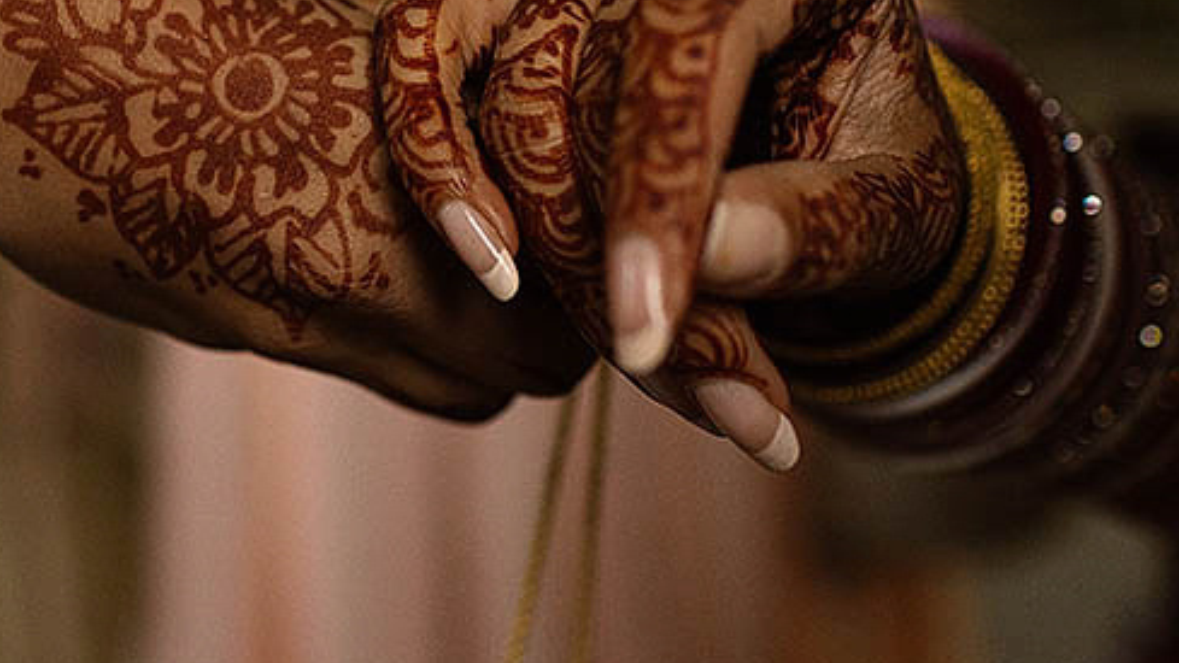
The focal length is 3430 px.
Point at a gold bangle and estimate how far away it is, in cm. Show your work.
Pixel: (987, 278)
Endpoints: (905, 394), (1001, 116)
Size in pixels = sqrt((1001 - 905)**2 + (394 - 116)**2) = 294 px
Real size ~ 5.0 cm
Depth = focal length * real size / size in pixels = 3430 * 5.0 / 294 = 58.3 cm
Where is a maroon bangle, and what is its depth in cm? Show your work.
Pixel: (1071, 321)
Endpoints: (1057, 480), (1095, 138)
Size in pixels = sqrt((1095 - 1057)**2 + (480 - 138)**2) = 344 px
Real size ~ 6.2 cm
Depth = focal length * real size / size in pixels = 3430 * 6.2 / 344 = 61.8 cm
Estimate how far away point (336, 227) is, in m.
0.552
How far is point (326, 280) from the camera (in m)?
0.553
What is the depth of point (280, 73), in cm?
56.1
